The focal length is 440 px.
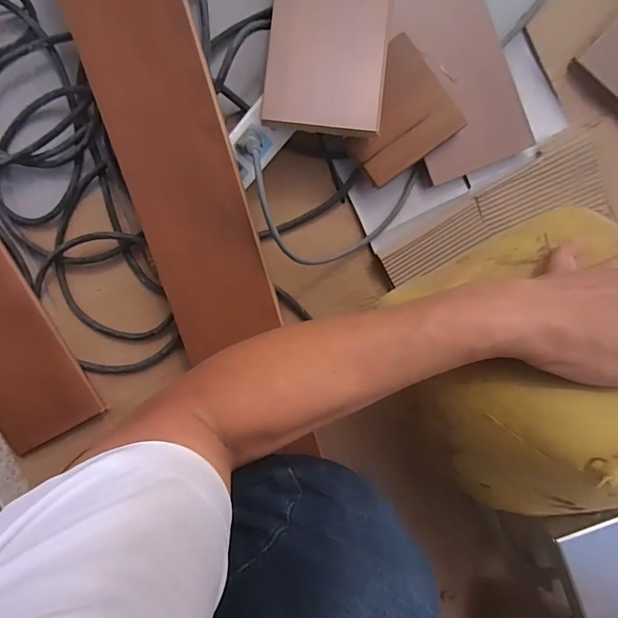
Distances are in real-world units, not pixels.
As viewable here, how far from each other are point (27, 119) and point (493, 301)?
1.850 ft

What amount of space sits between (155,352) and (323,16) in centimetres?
44.2

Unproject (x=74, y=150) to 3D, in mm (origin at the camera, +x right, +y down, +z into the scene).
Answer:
(-293, -197, 517)

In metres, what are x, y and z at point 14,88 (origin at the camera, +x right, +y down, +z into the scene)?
(-0.368, -0.275, 0.512)

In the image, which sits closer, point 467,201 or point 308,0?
point 308,0

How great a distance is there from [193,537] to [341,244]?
0.413 metres

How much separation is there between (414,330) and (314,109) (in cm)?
29.4

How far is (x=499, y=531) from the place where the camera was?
64.6 centimetres

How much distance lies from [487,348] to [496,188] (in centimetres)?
32.1

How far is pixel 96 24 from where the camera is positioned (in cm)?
43.7

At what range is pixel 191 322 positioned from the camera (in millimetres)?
510

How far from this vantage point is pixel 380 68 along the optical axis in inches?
18.59

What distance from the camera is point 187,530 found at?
202 millimetres

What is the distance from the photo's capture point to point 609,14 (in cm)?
53.6

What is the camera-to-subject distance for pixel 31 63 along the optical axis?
0.506 metres

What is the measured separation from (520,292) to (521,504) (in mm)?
177

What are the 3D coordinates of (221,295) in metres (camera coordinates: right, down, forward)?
(-0.105, -0.016, 0.509)

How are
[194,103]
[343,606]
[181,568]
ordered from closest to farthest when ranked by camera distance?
[181,568] → [343,606] → [194,103]

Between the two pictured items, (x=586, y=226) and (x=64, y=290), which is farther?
(x=64, y=290)

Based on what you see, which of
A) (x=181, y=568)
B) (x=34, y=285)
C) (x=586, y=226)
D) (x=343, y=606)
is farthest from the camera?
(x=34, y=285)

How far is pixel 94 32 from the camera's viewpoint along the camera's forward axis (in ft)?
1.437

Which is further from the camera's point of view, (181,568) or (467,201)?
(467,201)

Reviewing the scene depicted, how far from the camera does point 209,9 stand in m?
0.499
